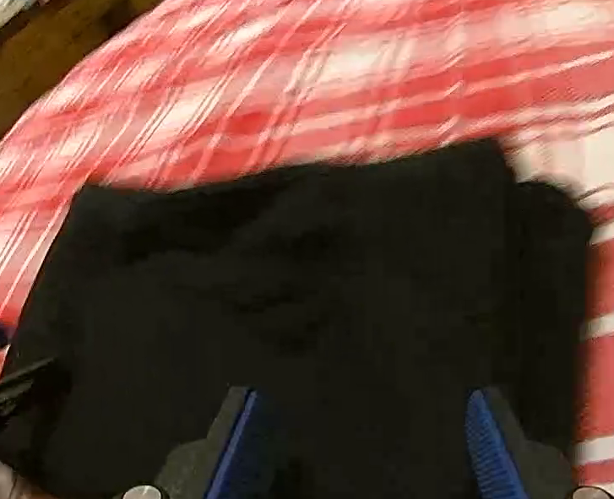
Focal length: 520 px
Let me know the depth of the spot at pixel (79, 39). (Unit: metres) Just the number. 2.046
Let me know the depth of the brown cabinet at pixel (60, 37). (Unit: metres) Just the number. 1.965
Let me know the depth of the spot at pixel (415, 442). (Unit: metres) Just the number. 0.128
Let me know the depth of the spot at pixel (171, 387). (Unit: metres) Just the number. 0.179
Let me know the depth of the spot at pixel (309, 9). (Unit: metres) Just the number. 0.520
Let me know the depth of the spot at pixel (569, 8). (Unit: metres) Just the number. 0.306
